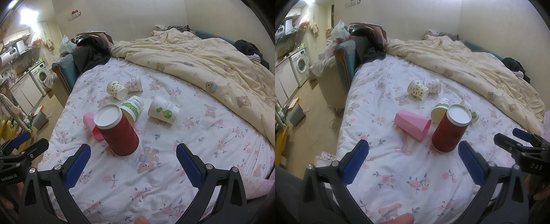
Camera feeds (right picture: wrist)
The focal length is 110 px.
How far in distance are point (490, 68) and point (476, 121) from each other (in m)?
0.588

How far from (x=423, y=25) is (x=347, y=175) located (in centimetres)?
179.3

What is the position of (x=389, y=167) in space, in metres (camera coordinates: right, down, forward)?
(-0.058, 0.136, 0.225)

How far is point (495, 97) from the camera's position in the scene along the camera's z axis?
425 mm

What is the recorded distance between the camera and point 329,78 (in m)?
0.590

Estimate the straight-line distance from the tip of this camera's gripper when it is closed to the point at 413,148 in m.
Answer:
0.165

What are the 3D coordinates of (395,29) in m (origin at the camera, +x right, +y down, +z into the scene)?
(-0.257, -1.165, 1.198)

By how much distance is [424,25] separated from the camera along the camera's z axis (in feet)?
4.045

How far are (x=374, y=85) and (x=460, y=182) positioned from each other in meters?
0.504

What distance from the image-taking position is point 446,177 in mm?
217

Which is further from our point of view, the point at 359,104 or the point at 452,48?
the point at 452,48

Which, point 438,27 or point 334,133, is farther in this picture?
point 438,27

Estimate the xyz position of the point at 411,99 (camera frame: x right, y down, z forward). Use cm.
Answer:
(-0.6, -4.6, 43.2)

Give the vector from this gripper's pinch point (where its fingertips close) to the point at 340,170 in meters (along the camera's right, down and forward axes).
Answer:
(-0.055, 0.010, -0.074)

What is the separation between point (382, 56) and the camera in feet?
2.633

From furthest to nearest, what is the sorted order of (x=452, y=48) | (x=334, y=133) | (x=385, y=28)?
1. (x=385, y=28)
2. (x=452, y=48)
3. (x=334, y=133)

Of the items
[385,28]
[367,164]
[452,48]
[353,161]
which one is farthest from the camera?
[385,28]

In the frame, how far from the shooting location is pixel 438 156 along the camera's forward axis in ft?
0.871

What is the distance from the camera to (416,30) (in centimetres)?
126.6

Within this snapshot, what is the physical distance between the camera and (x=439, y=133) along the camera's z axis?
256 mm

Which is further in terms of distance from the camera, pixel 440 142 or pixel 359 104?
pixel 359 104

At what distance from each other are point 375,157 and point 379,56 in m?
0.843

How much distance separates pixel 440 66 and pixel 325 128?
1.160 meters

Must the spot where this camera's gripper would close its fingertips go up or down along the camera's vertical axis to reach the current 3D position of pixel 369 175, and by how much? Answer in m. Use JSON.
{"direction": "down", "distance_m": 0.112}

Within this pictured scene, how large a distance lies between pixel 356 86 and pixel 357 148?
0.436 meters

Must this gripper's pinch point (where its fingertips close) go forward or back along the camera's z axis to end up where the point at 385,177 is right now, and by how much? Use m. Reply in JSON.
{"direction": "forward", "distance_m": 0.072}

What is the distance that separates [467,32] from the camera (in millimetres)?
1181
